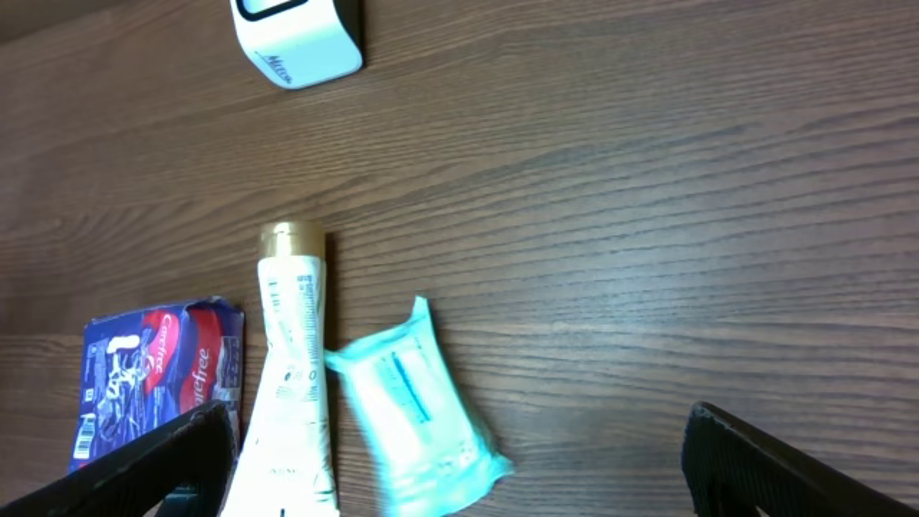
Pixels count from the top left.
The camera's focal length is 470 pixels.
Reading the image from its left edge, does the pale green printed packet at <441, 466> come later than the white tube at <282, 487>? yes
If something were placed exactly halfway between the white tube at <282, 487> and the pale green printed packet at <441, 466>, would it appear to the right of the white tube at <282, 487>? yes
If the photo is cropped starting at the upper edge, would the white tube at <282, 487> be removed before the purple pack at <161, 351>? no
